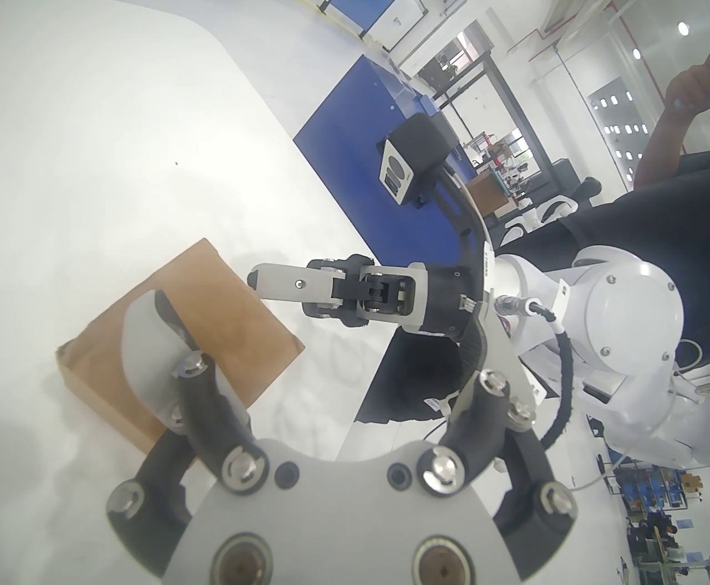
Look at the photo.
How far into the scene is point (292,173), counting from the camera?
a: 221 mm
b: 408 mm
-> b
Which is further off, point (199,559) or point (465,43)?
a: point (465,43)
b: point (199,559)
-> a
From the camera's point of view, how much farther is point (271,243) than point (96,191)?
a: 198 mm
b: 340 mm
c: 116 mm
d: 583 mm
-> c
Judging by depth only, is point (262,17) nearer to the viewer than point (338,70)?
a: Yes
b: No
-> a
